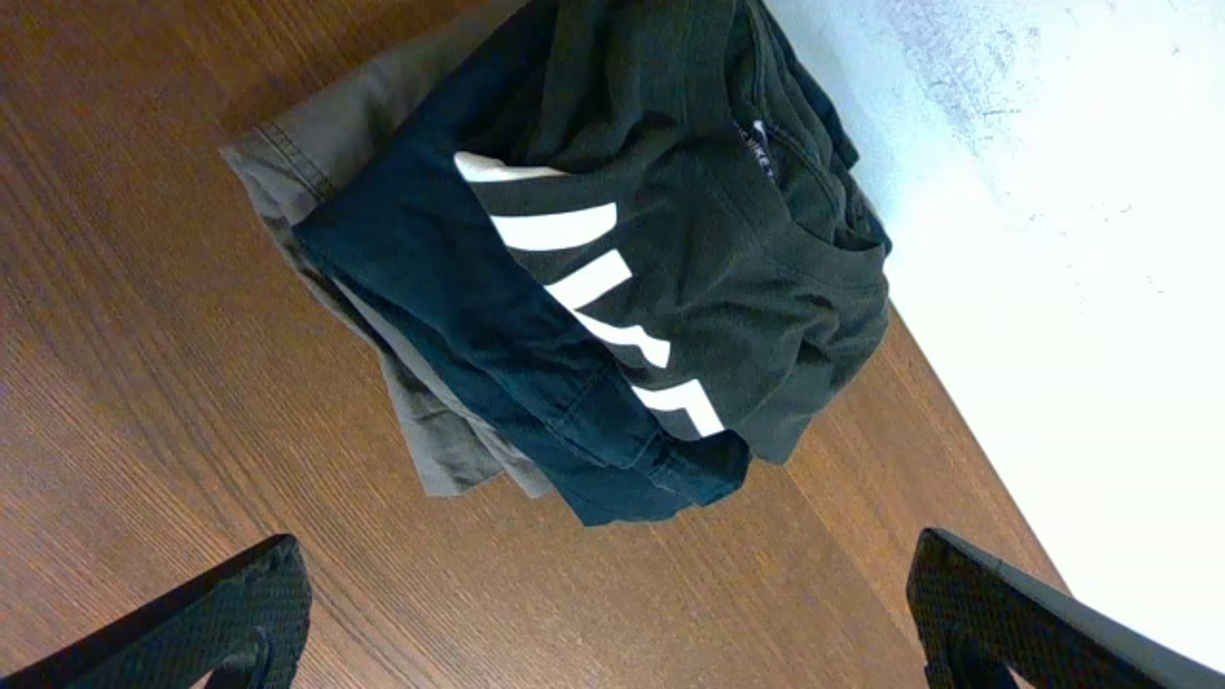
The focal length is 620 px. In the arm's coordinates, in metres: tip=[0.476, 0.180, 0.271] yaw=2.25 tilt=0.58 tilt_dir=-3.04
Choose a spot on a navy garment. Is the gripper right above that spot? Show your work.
Navy garment: pixel (477, 309)
Where the gripper would land: (451, 418)
Offset right in the image ≈ 0.006 m
Offset up in the image ≈ 0.055 m
Image right, in the arm's axes = (cos(yaw), sin(yaw)) = (cos(2.25), sin(2.25)) = (-0.628, 0.778)
Image up, in the arm's axes = (-sin(yaw), cos(yaw)) = (-0.778, -0.628)
Move = offset right × image right + offset up × image up = 0.006 × (-0.628, 0.778) + 0.055 × (-0.778, -0.628) = (-0.047, -0.030) m
Target = tip + move = (0.476, 0.180) + (-0.047, -0.030) = (0.429, 0.150) m
Distance to move = √((-0.047)² + (-0.030)²) = 0.056 m
Lined up (within 0.02 m)? 0.056 ≥ 0.02, so no
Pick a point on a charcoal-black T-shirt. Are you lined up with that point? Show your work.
Charcoal-black T-shirt: pixel (670, 230)
Where the gripper would land: (451, 418)
Offset right in the image ≈ 0.082 m
Offset up in the image ≈ 0.088 m
Image right, in the arm's axes = (cos(yaw), sin(yaw)) = (cos(2.25), sin(2.25)) = (-0.628, 0.778)
Image up, in the arm's axes = (-sin(yaw), cos(yaw)) = (-0.778, -0.628)
Move = offset right × image right + offset up × image up = 0.082 × (-0.628, 0.778) + 0.088 × (-0.778, -0.628) = (-0.120, 0.009) m
Target = tip + move = (0.476, 0.180) + (-0.120, 0.009) = (0.356, 0.189) m
Distance to move = √((-0.120)² + 0.009²) = 0.120 m
Lined up (within 0.02 m)? 0.120 ≥ 0.02, so no
